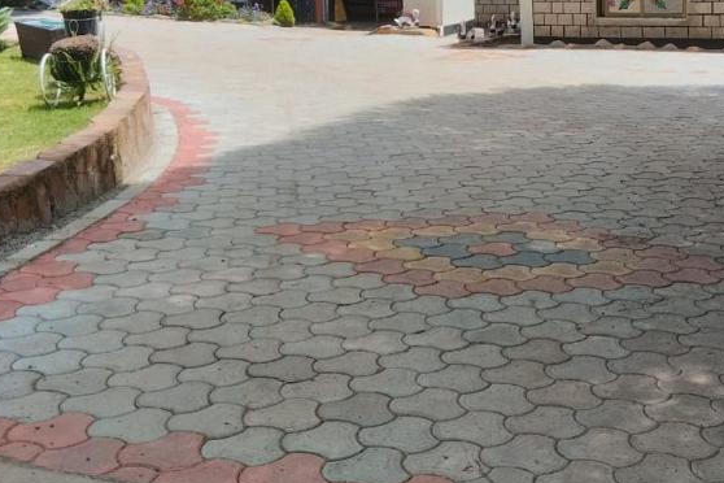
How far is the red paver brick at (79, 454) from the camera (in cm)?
385.7
